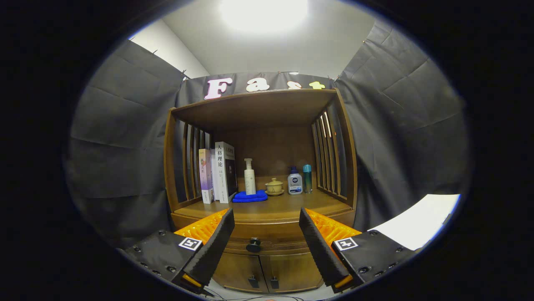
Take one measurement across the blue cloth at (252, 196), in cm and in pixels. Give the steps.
Real span ≈ 13.0 cm
Endpoints: (233, 198), (266, 195)
Apparent span = √((266 − 233)² + (198 − 195)²) = 33 px
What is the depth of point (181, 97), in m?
1.112
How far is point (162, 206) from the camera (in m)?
0.661
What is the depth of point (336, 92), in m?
0.345
